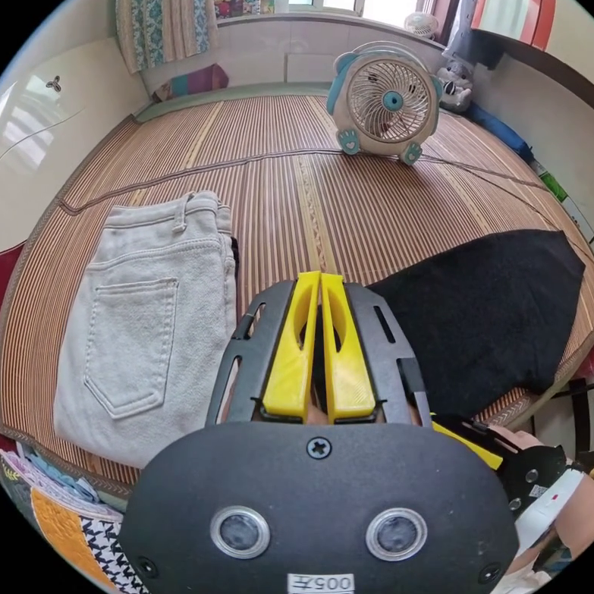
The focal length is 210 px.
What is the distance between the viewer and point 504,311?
0.285 m

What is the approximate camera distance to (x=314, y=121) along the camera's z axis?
62.8cm

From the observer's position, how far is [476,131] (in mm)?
729

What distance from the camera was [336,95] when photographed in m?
0.381

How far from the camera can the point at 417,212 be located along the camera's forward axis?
40.6cm

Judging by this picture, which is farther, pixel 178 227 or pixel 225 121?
pixel 225 121

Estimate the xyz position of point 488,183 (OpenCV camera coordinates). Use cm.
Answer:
(64.5, -38.8, 47.9)

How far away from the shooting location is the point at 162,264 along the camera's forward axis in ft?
0.768

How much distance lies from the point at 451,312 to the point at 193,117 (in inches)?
47.57

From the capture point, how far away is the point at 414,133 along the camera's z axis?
41.8 centimetres

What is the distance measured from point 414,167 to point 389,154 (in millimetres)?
85

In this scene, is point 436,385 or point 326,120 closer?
point 436,385

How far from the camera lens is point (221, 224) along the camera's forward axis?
0.266 meters

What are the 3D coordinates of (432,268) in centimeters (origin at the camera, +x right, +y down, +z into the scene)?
(24.7, -5.0, 33.9)

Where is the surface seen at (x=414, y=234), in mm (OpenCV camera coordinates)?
(235, -127, 379)

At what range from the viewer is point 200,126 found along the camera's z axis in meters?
0.657

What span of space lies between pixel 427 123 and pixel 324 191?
37.3 cm

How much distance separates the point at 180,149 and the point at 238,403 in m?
0.835

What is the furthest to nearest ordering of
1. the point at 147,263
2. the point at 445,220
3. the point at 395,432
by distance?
the point at 445,220 → the point at 147,263 → the point at 395,432

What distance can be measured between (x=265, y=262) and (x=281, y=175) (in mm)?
253

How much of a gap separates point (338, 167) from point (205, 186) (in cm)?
33.8

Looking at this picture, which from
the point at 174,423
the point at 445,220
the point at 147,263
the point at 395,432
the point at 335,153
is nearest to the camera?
the point at 395,432

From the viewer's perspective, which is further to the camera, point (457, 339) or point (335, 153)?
point (335, 153)
